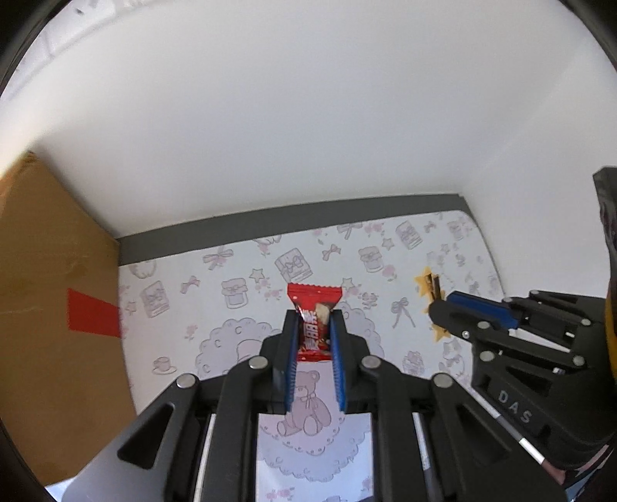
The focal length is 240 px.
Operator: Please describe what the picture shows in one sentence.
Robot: A black gripper holds a small wrapped snack above a white mat printed with teddy bears, bows and similar drawings, with a cardboard box on the left and another black robotic gripper on the right.
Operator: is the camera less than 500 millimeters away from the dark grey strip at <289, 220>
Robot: yes
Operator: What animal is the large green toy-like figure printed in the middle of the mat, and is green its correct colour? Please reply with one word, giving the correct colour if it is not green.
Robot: Purple
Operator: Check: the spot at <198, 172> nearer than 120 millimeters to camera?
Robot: no
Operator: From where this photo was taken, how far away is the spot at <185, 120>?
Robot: Measured from the camera, the spot at <185, 120> is 153 millimeters away.
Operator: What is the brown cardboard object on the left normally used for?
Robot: It is normally used for storing or shipping items.
